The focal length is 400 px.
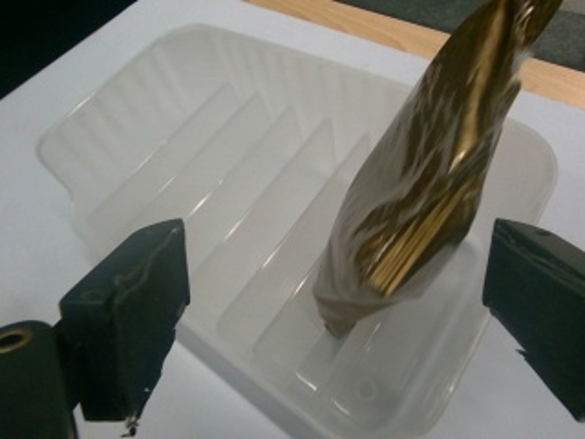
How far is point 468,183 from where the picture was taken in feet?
0.278

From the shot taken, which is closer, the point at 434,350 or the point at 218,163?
the point at 434,350

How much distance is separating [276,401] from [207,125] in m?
0.175

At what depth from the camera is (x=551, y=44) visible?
1152 millimetres

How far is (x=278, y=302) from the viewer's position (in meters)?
0.233

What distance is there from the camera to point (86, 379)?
0.220 ft

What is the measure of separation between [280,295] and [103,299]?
175mm

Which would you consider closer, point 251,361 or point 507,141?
point 507,141

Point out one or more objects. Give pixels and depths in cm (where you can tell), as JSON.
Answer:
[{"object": "tray", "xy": [218, 183], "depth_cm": 24.7}, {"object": "gold pouch", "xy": [426, 172]}]

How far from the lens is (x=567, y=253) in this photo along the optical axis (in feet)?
0.248

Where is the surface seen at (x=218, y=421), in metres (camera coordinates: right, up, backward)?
(-0.040, -0.108, -0.213)

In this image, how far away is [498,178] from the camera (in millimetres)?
188

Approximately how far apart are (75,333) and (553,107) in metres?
0.317

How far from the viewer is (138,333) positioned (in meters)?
0.072

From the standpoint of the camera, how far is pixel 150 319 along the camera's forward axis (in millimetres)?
76

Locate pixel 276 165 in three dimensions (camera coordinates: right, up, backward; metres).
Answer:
(-0.010, 0.034, -0.253)

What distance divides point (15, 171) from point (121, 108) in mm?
169

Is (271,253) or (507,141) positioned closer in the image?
(507,141)
